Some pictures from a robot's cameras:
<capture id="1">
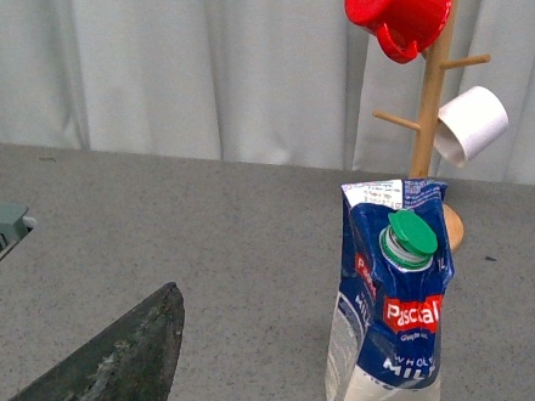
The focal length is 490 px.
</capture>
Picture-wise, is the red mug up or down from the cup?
up
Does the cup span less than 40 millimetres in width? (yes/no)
no
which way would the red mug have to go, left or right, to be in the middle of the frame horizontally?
left
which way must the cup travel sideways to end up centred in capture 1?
left
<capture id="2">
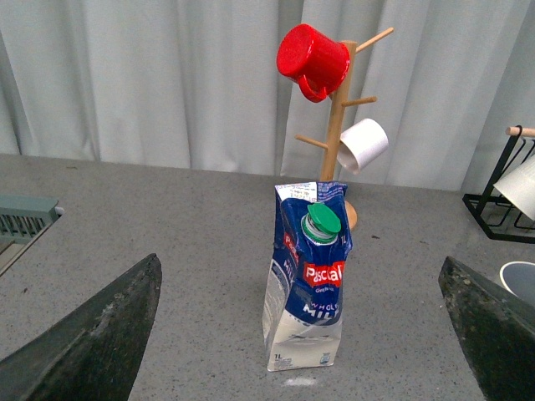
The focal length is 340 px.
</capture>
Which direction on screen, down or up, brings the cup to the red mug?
up
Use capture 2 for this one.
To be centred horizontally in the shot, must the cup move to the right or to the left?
left
